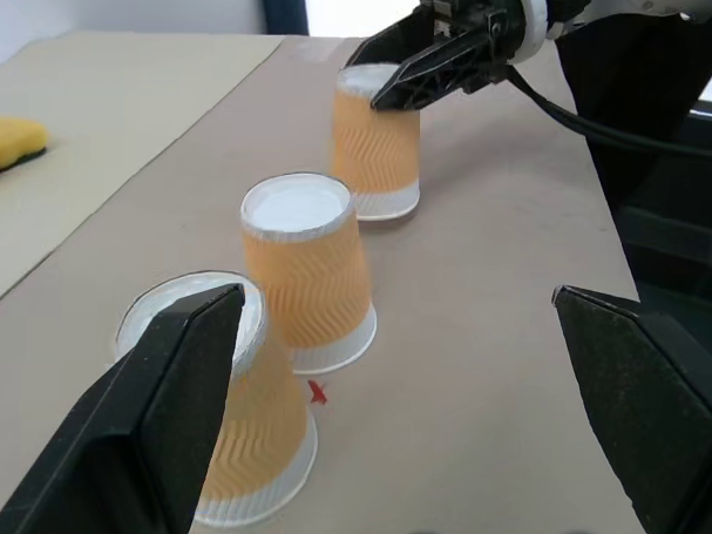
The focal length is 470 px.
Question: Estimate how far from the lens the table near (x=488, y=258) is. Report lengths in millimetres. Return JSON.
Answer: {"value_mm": 316}

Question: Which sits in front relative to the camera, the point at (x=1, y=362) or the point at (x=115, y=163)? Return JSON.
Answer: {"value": "point at (x=1, y=362)"}

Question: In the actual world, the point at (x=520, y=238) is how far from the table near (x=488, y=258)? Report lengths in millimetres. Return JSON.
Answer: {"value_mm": 33}

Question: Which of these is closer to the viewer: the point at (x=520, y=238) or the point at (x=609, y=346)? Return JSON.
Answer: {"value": "point at (x=609, y=346)"}

